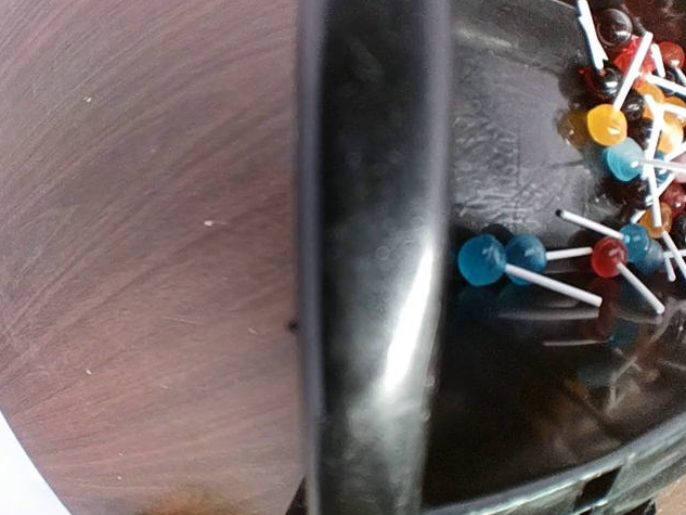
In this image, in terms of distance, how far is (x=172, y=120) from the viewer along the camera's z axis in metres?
0.161

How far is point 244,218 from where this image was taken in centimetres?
16.5

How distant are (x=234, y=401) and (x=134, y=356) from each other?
0.064 meters

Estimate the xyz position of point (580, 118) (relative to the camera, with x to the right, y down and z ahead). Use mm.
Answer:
(97, -58, 121)

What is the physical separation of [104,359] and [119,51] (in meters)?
0.179

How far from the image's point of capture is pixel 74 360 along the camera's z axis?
0.184m

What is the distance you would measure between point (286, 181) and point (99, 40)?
15.2cm

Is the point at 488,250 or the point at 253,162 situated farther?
the point at 253,162

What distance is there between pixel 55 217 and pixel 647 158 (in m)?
0.296

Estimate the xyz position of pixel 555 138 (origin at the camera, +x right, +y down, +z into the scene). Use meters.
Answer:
(0.085, -0.049, 0.125)

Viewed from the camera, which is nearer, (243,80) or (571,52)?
(571,52)

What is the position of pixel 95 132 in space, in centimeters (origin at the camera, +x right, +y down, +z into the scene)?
(-13.8, -7.0, 16.4)

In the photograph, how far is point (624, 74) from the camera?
0.336 ft

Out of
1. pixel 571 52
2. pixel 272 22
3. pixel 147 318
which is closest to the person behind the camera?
pixel 571 52

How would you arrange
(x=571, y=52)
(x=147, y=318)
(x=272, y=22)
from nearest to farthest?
(x=571, y=52), (x=272, y=22), (x=147, y=318)

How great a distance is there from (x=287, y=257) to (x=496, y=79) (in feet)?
0.390

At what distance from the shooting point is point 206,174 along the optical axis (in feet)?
0.537

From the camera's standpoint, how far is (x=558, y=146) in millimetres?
125

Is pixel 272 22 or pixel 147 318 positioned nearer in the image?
pixel 272 22

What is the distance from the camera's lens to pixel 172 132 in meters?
0.162

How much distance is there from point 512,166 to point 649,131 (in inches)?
2.41

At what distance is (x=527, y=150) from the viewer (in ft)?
0.418

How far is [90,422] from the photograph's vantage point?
7.46 inches
